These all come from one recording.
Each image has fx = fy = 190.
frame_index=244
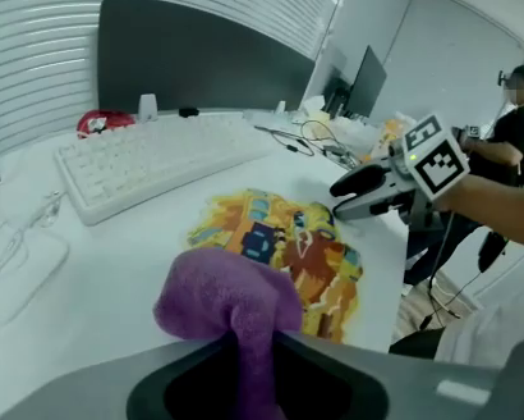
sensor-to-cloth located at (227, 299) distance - 9.5 centimeters.
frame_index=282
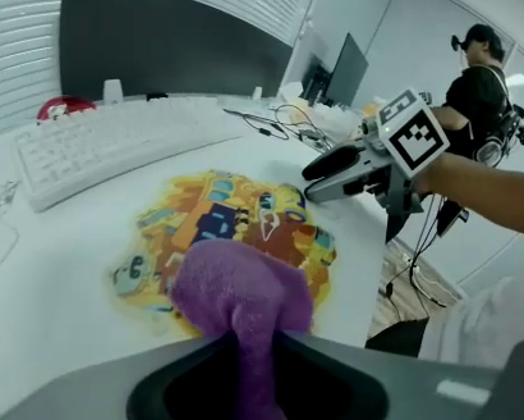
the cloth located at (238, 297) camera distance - 9.6 centimeters.
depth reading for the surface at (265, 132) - 44.5 centimeters.
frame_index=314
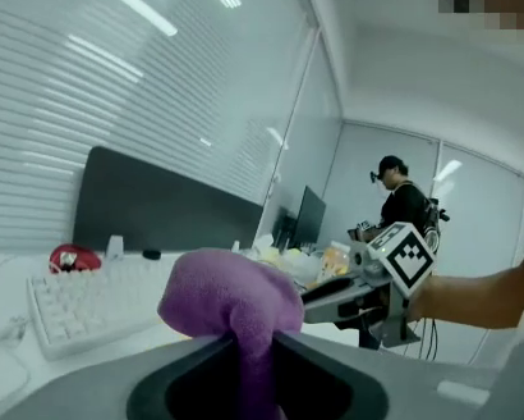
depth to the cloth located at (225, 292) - 9.7 centimeters.
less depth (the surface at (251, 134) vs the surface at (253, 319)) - The surface at (253, 319).
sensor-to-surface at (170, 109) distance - 51.0 centimeters.
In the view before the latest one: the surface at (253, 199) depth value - 23.8 centimeters.
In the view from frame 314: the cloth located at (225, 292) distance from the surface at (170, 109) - 58.9 centimeters.
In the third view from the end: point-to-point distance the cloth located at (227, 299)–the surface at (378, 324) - 18.0 centimeters.
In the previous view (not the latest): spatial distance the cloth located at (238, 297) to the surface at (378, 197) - 26.1 centimeters.
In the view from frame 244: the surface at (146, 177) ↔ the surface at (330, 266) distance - 23.1 centimeters.
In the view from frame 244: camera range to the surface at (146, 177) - 19.5 centimeters.
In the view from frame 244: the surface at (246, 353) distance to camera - 8.0 centimeters.
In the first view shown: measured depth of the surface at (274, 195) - 28.9 centimeters.
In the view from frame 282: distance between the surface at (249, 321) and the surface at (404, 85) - 226.1 centimeters.
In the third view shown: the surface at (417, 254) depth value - 20.0 centimeters.
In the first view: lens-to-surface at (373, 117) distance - 169.8 centimeters.
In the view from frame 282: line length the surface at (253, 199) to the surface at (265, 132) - 26.7 centimeters.
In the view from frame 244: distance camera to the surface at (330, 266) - 21.0 centimeters.
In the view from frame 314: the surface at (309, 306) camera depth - 21.9 centimeters.
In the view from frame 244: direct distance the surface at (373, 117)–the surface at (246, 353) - 218.7 centimeters.
